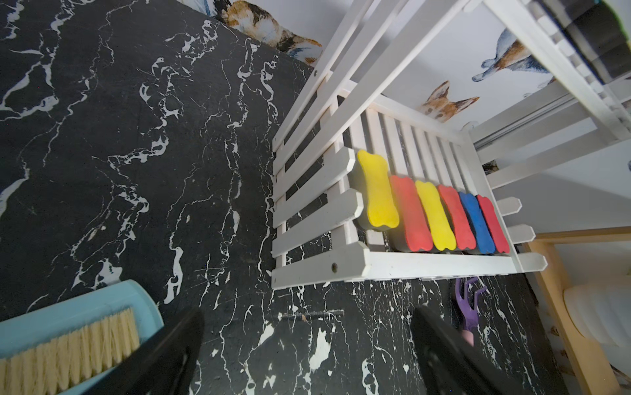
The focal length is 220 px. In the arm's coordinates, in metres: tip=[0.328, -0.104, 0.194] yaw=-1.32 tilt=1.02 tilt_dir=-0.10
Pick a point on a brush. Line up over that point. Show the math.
Brush: pixel (56, 365)
Going straight down, the gripper lands at: (226, 313)
Gap right in the image: about -0.123 m
Gap up in the image: about -0.033 m
Image right, in the arm's axes = (cos(yaw), sin(yaw)) = (cos(-1.32), sin(-1.32)) = (0.248, -0.969)
Image up, in the arm's axes = (-sin(yaw), cos(yaw)) = (0.969, 0.248)
Move = gap right * image right + gap up * image up = -0.123 * (0.248, -0.969) + (-0.033) * (0.969, 0.248) = (-0.062, 0.111) m
New position = tip + move = (0.328, -0.104) + (-0.062, 0.111) = (0.266, 0.007) m
Distance to move = sqrt((-0.062)^2 + 0.111^2) = 0.127 m
Already lined up (within 0.02 m)? 0.127 >= 0.02, so no
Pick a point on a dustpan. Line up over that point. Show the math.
Dustpan: pixel (49, 324)
Going straight down, the gripper lands at: (226, 313)
Gap right in the image: about -0.138 m
Gap up in the image: about -0.007 m
Image right, in the arm's axes = (cos(yaw), sin(yaw)) = (cos(-1.32), sin(-1.32)) = (0.248, -0.969)
Image up, in the arm's axes = (-sin(yaw), cos(yaw)) = (0.969, 0.248)
Move = gap right * image right + gap up * image up = -0.138 * (0.248, -0.969) + (-0.007) * (0.969, 0.248) = (-0.041, 0.132) m
New position = tip + move = (0.328, -0.104) + (-0.041, 0.132) = (0.287, 0.028) m
Distance to move = sqrt((-0.041)^2 + 0.132^2) = 0.138 m
Already lined up (within 0.02 m)? 0.138 >= 0.02, so no
